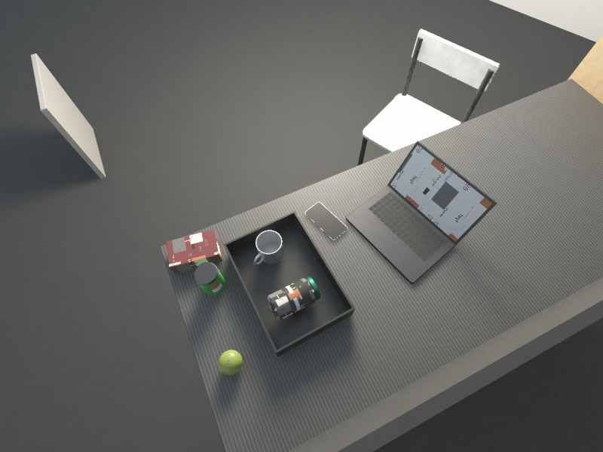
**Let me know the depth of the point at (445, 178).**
~116.3 cm

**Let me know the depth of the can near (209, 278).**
~106.0 cm

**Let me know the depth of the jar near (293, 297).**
~103.3 cm

